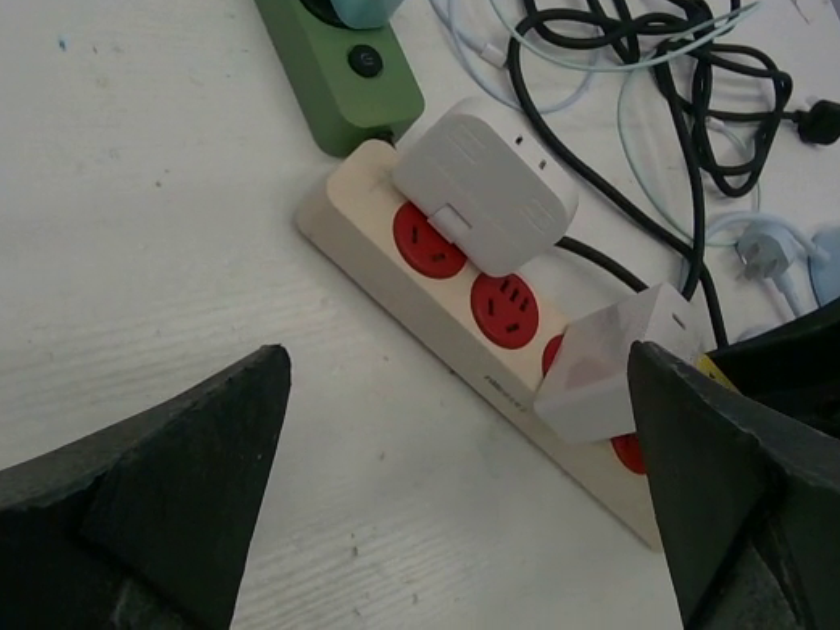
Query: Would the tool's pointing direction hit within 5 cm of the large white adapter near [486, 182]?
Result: Yep
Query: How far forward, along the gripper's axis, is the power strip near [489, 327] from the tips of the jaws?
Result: Roughly 6.9 cm.
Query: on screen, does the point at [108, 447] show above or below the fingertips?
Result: The point at [108, 447] appears below the fingertips in the camera image.
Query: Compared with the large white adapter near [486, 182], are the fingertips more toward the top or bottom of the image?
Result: The fingertips are closer to the bottom edge than the large white adapter near [486, 182].
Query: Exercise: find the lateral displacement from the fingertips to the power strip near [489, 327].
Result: Roughly 0.7 cm right.
